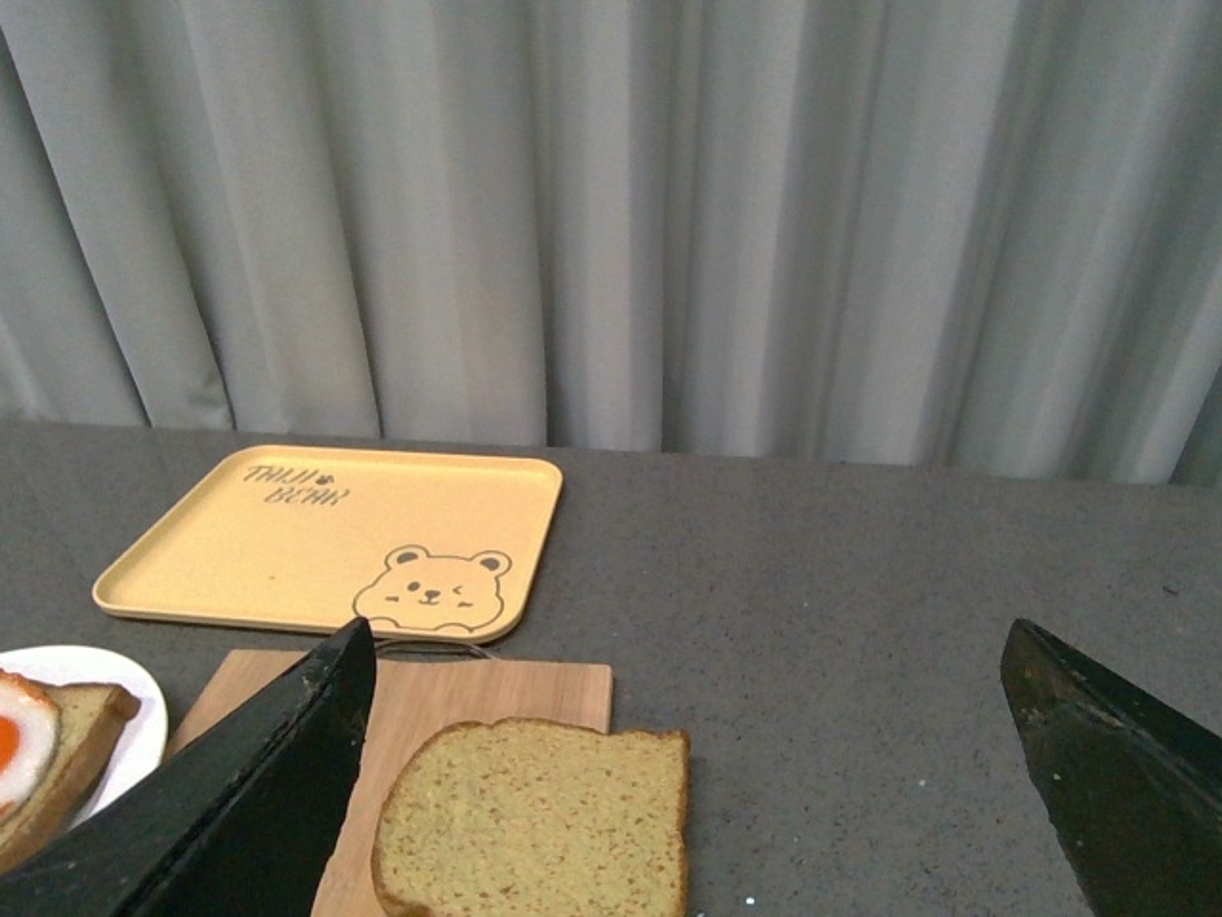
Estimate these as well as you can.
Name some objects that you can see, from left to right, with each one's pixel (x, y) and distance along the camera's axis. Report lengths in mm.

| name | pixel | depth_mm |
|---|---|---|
| fried egg | [29, 719] | 391 |
| brown bread slice | [94, 717] | 399 |
| white plate | [140, 747] | 407 |
| wooden cutting board | [413, 702] | 444 |
| yellow bear tray | [415, 545] | 594 |
| brown bread slice | [512, 816] | 361 |
| gray curtain | [980, 235] | 613 |

